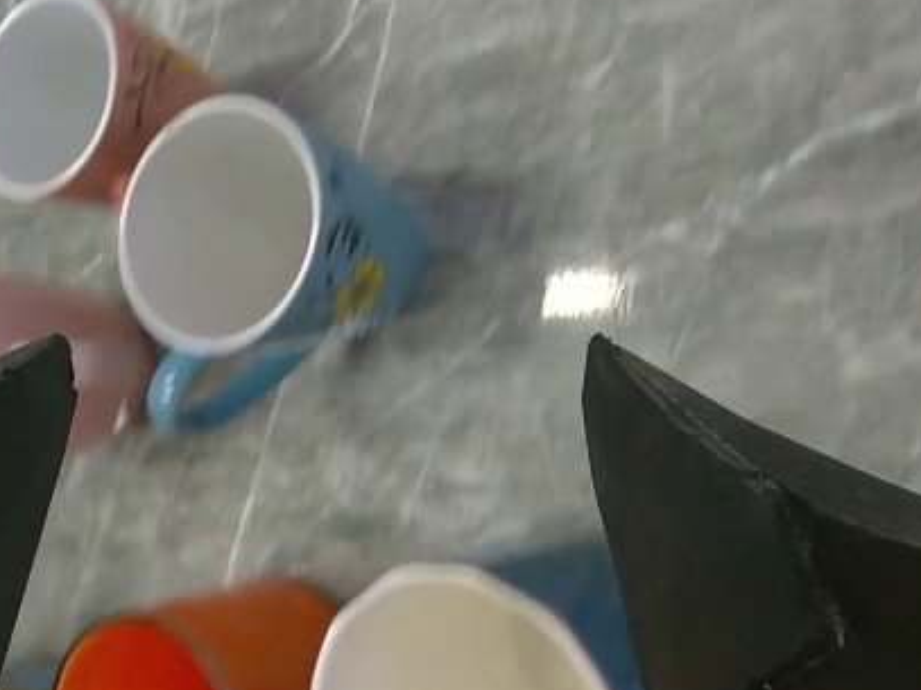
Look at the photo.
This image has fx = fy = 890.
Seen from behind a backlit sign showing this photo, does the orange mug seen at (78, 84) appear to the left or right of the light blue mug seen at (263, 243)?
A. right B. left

A.

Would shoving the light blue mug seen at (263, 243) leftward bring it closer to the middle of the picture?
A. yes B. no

B.

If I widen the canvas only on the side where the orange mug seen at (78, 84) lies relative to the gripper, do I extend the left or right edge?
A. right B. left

B.

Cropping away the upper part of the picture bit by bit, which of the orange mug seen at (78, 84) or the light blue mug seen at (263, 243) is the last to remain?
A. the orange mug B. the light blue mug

B.

